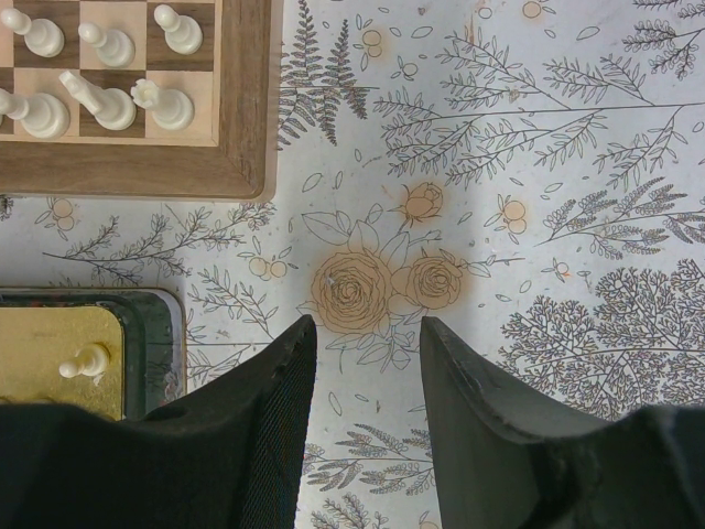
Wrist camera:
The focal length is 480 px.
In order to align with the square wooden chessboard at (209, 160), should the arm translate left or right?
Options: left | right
left
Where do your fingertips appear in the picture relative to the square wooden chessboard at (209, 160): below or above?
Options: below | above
below
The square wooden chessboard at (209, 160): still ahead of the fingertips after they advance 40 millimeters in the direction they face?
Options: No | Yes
Yes
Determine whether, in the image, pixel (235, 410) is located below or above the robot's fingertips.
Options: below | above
below
